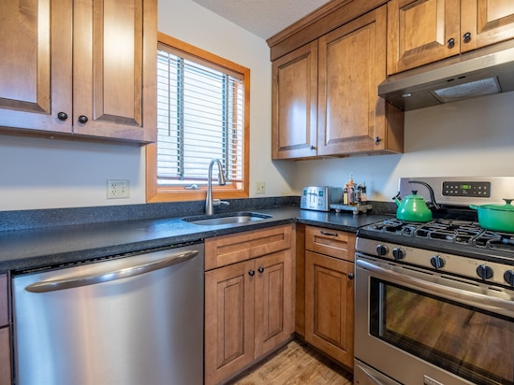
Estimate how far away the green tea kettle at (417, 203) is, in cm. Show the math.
Endpoints: (392, 199), (435, 199)
Physical span ≈ 25.7 cm
Apparent span = 435 - 392 = 43 px
Focal length ≈ 260 px
Distance = focal length · physical span / apparent span = 260 · 25.7 / 43 = 155.4 cm
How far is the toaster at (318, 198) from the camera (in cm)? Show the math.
Endpoints: (300, 196), (342, 200)
Physical span ≈ 34.3 cm
Apparent span = √((342 - 300)² + (200 - 196)²) = 42 px
Distance = focal length · physical span / apparent span = 260 · 34.3 / 42 = 212.3 cm
